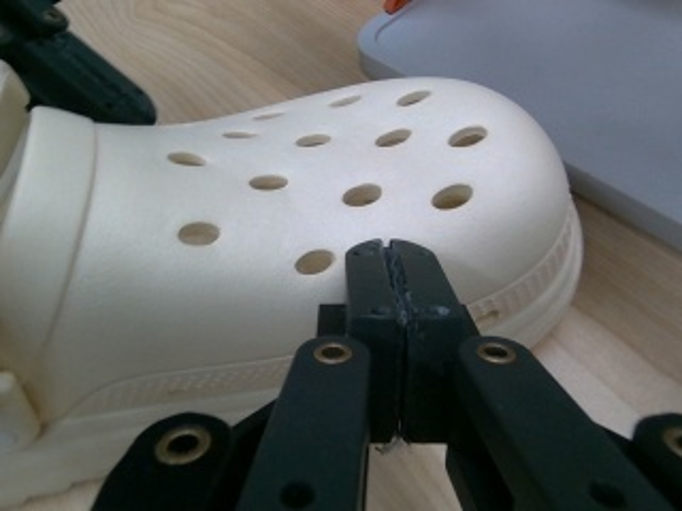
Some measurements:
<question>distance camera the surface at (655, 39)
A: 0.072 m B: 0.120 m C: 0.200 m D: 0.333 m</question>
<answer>C</answer>
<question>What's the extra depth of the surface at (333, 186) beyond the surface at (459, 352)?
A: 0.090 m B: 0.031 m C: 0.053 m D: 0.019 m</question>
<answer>C</answer>
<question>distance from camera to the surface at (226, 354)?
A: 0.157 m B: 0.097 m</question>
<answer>B</answer>
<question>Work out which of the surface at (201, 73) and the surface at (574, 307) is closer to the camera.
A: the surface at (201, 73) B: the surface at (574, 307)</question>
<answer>B</answer>
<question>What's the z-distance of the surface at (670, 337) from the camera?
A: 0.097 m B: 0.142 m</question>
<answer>B</answer>
